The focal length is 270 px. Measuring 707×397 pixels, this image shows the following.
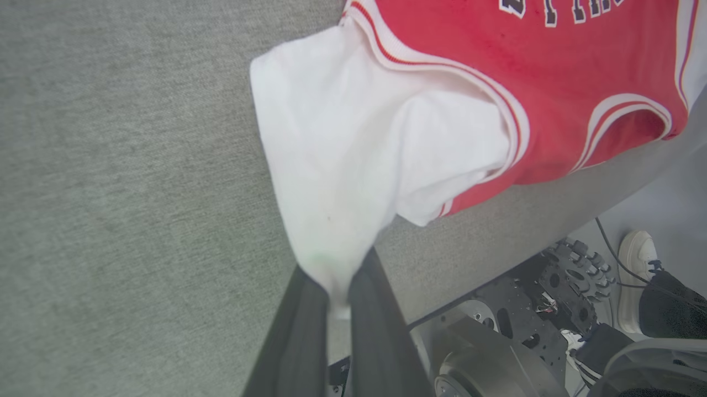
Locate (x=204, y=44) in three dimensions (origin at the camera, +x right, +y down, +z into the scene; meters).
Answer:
(-0.065, -0.065, 0.117)

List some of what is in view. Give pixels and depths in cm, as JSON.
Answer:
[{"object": "white sleeve", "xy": [342, 137], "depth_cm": 12.6}]

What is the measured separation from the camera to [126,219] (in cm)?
11.2

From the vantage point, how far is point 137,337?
0.385 feet

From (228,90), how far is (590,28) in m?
0.246

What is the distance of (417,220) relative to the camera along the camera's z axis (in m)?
0.139

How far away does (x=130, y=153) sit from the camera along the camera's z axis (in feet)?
0.364

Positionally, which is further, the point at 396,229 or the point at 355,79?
the point at 396,229

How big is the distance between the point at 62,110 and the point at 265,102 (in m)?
0.080

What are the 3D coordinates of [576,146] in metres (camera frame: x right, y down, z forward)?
(0.132, -0.026, 0.156)

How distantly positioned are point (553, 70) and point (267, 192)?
0.640 ft

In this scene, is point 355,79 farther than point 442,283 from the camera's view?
No

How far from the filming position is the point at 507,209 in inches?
7.39

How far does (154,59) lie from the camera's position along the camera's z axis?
11.2 centimetres

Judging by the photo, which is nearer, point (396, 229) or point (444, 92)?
point (444, 92)

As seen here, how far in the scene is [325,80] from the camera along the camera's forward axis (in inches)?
4.98

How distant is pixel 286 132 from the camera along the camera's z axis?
121 millimetres

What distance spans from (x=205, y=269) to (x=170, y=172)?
4.6 cm
